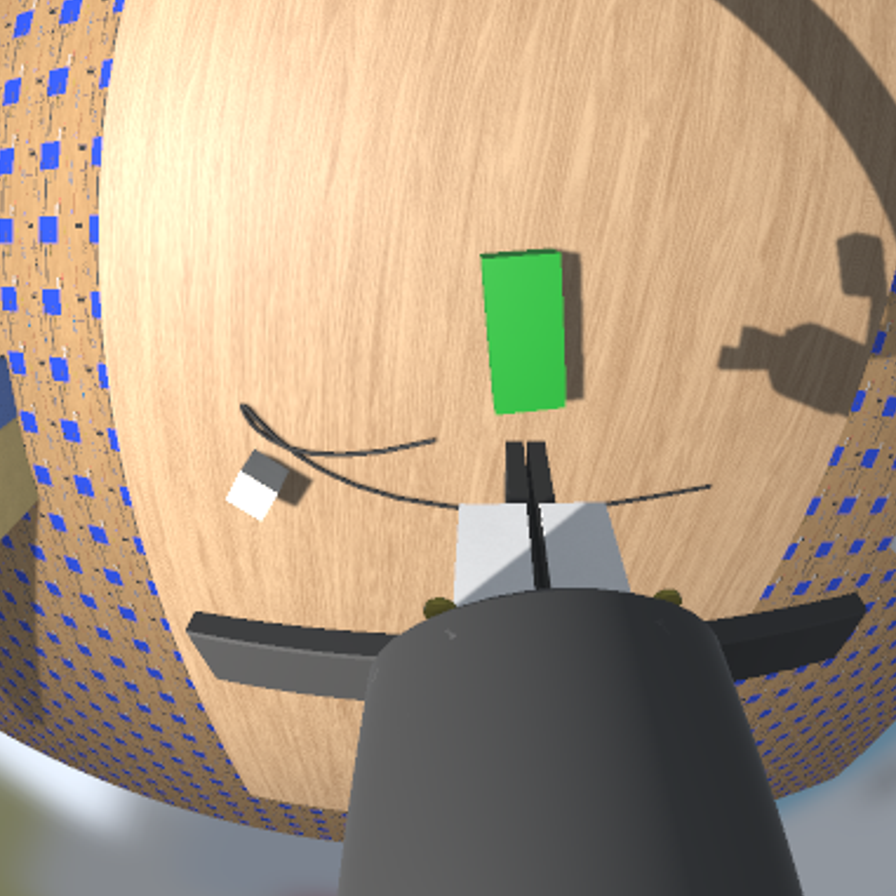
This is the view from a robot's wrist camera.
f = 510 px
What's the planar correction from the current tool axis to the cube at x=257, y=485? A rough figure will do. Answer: left by 9 inches; down by 7 inches
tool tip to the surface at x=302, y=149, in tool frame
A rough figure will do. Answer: left by 6 inches; up by 4 inches; forward by 11 inches
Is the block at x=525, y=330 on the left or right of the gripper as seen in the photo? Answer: right
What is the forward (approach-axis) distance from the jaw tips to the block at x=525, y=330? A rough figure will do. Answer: 10 inches
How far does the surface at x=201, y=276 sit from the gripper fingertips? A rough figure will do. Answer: 14 inches
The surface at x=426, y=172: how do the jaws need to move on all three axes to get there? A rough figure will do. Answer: left by 2 inches; up by 3 inches; forward by 11 inches
